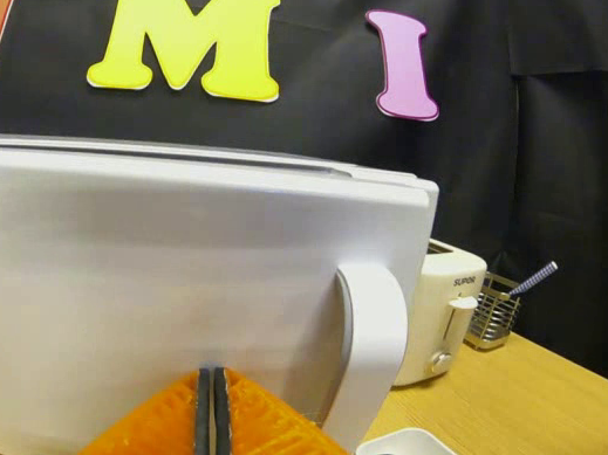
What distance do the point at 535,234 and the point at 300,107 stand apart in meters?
0.718

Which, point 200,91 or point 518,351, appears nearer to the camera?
point 518,351

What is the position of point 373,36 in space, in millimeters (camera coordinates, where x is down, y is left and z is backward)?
(-448, -168, -691)

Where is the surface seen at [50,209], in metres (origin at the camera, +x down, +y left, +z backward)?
(-0.006, 0.083, -0.103)

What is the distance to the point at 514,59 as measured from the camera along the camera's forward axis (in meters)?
0.862

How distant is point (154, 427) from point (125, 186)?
0.289 feet

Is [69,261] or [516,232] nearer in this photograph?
[69,261]

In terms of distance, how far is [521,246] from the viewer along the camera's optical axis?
0.900 meters

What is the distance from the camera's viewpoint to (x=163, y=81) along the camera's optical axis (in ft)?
1.852

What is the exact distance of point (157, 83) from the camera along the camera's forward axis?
0.560 m

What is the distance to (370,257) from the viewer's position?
14.5 cm

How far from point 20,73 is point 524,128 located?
117.3 centimetres

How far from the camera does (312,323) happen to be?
143 millimetres

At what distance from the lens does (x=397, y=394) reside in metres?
0.341

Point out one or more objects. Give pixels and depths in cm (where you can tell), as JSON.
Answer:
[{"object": "curved white door handle", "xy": [373, 349], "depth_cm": 12.7}, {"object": "wire utensil holder", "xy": [494, 310]}]

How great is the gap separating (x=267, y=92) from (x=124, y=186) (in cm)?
59.5

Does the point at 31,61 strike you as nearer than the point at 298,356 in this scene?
No

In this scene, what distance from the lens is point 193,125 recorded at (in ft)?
1.974
